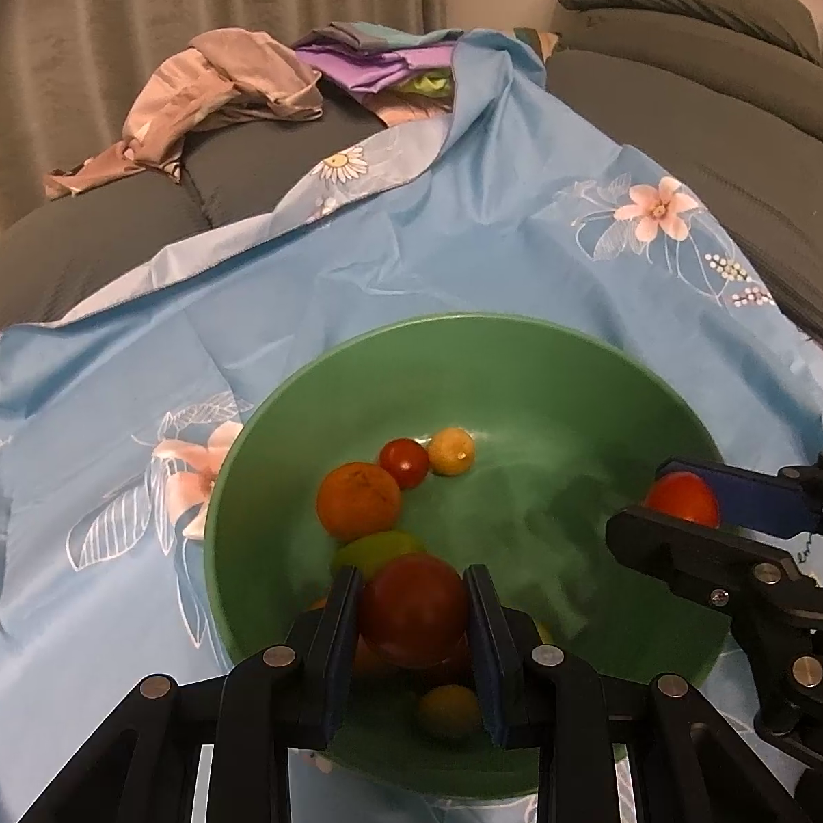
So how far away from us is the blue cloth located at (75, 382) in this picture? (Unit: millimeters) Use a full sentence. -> Looking through the camera, the blue cloth located at (75, 382) is about 341 millimeters away.
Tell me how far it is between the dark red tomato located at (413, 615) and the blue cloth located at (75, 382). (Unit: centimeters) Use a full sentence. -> The actual distance between the dark red tomato located at (413, 615) and the blue cloth located at (75, 382) is close to 46.1 centimeters.
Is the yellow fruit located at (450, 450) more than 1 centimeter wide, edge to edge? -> yes
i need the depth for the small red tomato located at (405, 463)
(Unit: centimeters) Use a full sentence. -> The camera is separated from the small red tomato located at (405, 463) by 22.1 centimeters.
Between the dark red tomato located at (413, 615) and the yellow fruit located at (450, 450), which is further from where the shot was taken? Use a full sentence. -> Of the two, the yellow fruit located at (450, 450) and the dark red tomato located at (413, 615), the farther is the yellow fruit.
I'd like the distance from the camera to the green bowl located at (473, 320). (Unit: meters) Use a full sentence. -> From the lens, the green bowl located at (473, 320) is about 0.202 meters away.
